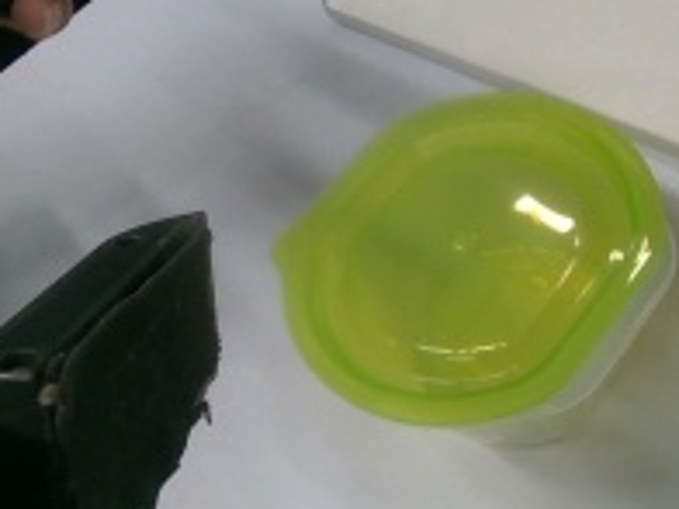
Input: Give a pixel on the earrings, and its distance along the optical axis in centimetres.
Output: I can't find the earrings in this picture.
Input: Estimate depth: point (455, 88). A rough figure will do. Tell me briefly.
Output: Depth: 33 cm.
